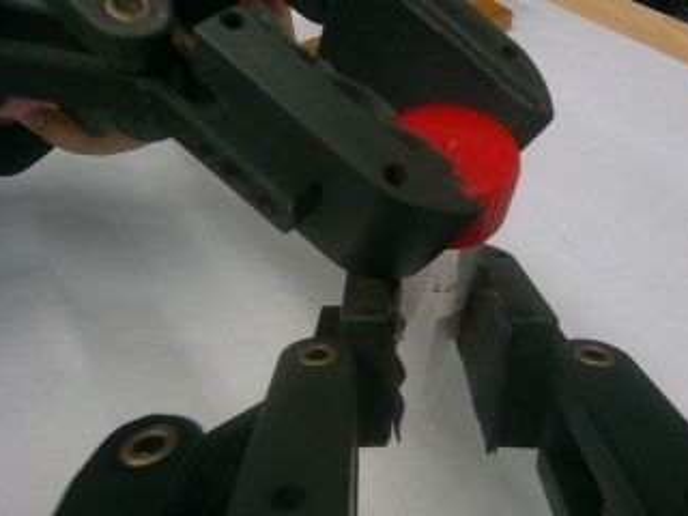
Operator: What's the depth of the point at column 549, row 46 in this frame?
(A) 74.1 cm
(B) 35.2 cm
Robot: (B)
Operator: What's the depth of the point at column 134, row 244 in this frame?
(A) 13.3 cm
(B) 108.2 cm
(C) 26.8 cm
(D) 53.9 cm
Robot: (C)
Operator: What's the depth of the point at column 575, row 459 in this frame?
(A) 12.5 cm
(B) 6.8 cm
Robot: (B)
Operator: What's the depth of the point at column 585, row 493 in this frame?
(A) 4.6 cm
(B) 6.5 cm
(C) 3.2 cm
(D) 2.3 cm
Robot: (B)
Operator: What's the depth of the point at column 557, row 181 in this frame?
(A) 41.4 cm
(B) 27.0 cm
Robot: (B)
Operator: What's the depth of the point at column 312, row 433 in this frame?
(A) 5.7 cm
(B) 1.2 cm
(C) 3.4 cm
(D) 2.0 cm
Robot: (A)
